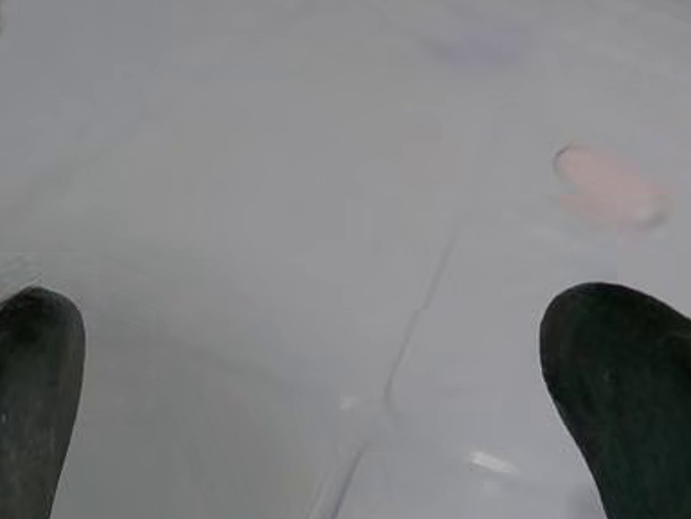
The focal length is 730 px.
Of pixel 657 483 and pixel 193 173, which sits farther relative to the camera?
pixel 193 173

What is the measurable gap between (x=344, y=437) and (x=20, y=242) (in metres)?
0.091

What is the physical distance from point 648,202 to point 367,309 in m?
0.153

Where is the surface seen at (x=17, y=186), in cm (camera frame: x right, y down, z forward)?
(-8.6, -1.9, 18.5)

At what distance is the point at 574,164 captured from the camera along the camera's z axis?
0.300m

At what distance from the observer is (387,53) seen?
322mm

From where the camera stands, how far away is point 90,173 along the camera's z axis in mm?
199

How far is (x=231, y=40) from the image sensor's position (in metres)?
0.284

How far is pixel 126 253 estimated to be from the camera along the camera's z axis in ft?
0.594

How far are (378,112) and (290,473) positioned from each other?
0.164 metres

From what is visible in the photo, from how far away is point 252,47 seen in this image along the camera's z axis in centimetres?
28.5

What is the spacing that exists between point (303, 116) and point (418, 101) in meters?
0.059

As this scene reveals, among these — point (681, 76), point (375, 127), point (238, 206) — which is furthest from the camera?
point (681, 76)

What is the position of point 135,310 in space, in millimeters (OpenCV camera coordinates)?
(-50, 12, 168)

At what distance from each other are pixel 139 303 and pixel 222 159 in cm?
6.9

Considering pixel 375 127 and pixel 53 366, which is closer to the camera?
pixel 53 366

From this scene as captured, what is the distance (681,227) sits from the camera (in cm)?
29.0

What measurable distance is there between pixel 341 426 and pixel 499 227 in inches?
4.28

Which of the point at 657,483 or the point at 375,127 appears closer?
the point at 657,483

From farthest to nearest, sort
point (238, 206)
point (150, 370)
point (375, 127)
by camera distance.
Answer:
point (375, 127)
point (238, 206)
point (150, 370)

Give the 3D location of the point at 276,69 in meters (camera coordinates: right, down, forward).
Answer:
(-0.027, -0.072, 0.278)

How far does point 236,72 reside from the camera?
0.267 meters

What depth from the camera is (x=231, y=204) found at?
0.210 metres
